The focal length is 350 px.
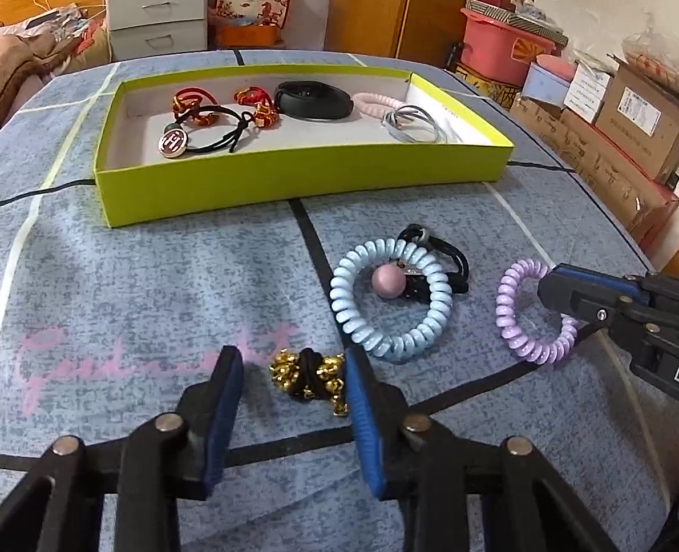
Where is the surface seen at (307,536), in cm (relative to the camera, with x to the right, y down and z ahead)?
(-0.7, 7.9, 8.5)

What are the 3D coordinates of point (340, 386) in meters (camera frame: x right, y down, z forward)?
(0.001, 0.038, 0.116)

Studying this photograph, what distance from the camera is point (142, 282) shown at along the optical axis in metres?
0.136

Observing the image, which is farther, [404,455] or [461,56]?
[461,56]

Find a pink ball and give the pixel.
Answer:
(389, 281)

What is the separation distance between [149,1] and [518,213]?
1.340m

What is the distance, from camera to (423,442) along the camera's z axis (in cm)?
7.2

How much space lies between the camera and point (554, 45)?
2.735 feet

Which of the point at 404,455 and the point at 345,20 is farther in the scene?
the point at 345,20

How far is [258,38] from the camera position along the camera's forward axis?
129.5cm

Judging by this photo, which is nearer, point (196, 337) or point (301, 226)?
point (196, 337)

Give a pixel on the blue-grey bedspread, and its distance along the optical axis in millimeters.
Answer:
(125, 283), 133 millimeters

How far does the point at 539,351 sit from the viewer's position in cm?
13.9

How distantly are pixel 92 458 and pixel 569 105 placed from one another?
1.148 meters

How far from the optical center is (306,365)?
4.62 inches

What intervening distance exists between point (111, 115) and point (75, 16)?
149.3 cm

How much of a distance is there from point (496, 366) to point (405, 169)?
123 mm

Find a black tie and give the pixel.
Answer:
(439,261)

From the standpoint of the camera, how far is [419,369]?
0.134m

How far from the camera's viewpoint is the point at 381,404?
8.7 cm
